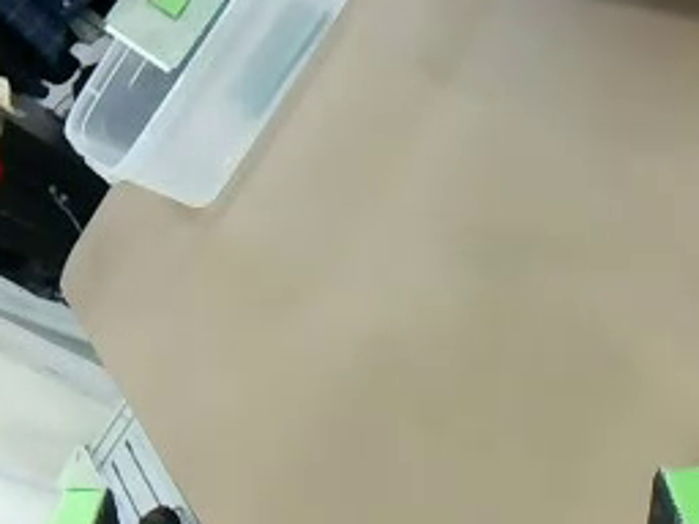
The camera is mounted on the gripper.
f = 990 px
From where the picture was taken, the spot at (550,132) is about 61 centimetres away.
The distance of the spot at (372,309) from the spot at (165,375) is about 24 centimetres.
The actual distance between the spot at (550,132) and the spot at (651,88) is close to 7 centimetres.
